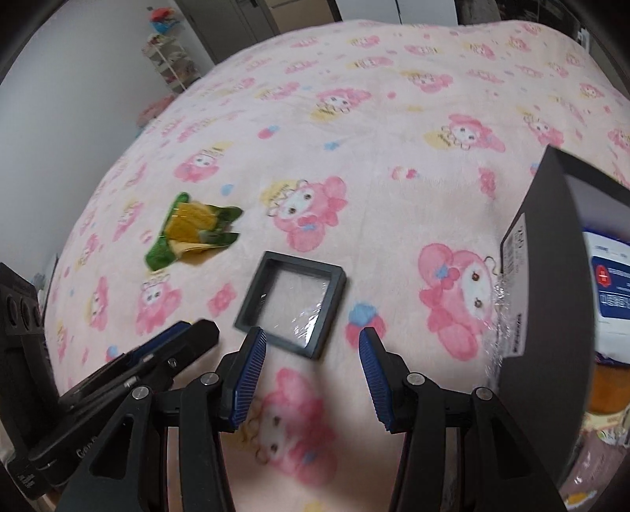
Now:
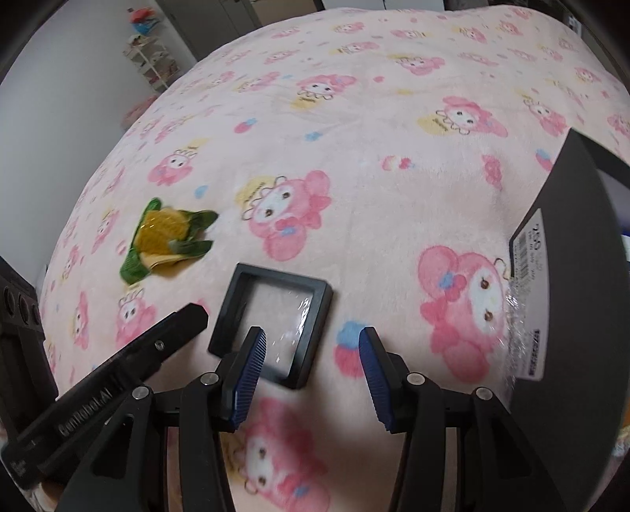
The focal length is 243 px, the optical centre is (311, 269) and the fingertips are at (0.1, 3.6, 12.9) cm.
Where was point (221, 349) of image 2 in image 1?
[247, 325]
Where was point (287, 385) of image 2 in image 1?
[304, 355]
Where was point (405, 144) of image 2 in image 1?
[412, 156]
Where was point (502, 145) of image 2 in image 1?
[498, 159]
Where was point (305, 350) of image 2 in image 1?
[321, 326]
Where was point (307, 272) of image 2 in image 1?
[325, 261]
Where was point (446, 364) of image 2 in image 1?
[441, 341]
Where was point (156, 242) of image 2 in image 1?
[187, 231]
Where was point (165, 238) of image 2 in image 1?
[195, 228]
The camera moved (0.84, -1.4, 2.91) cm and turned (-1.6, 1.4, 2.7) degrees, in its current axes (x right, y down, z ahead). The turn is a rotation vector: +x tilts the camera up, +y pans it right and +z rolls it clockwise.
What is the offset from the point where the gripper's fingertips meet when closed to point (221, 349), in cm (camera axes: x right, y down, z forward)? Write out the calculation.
Same point in image 1: (247, 325)
Lens distortion: too large to triangulate
Estimated depth: about 15.5 cm
Right of the camera: about -6.3 cm
Down from the camera: about 5.6 cm
From the fingertips = (right, down, depth) - fingertips = (-6.3, 5.6, 15.5) - (0.1, 3.6, 12.9) = (-6.4, 2.0, 2.6) cm
Between the fingers? no
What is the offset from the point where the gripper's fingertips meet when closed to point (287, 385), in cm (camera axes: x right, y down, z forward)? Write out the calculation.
Same point in image 1: (304, 355)
Lens distortion: too large to triangulate
Estimated depth: about 13.4 cm
Right of the camera: about -1.5 cm
Down from the camera: about 7.0 cm
From the fingertips = (right, down, depth) - fingertips = (-1.5, 7.0, 13.4) - (0.1, 3.6, 12.9) = (-1.6, 3.4, 0.5) cm
Between the fingers? no
